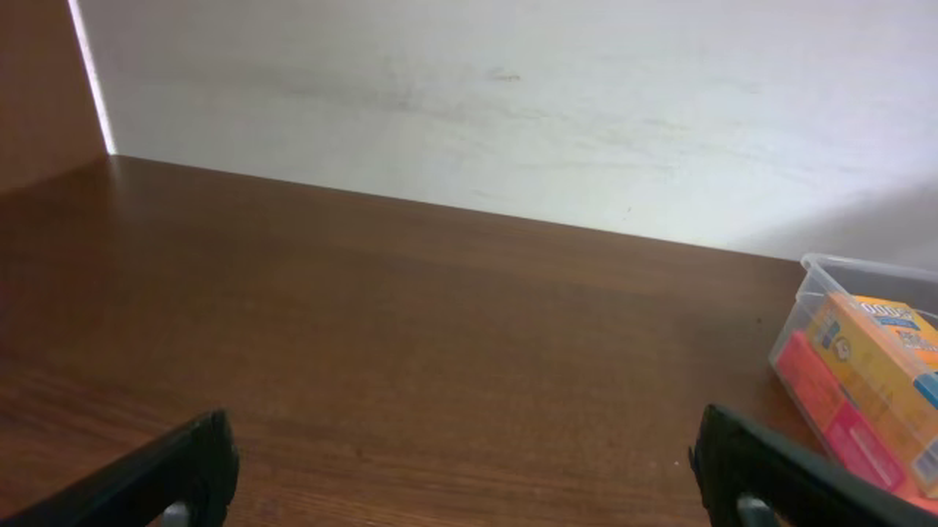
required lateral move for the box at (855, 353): right
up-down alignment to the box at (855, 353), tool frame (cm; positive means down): 13
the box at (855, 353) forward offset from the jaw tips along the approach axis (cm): 19
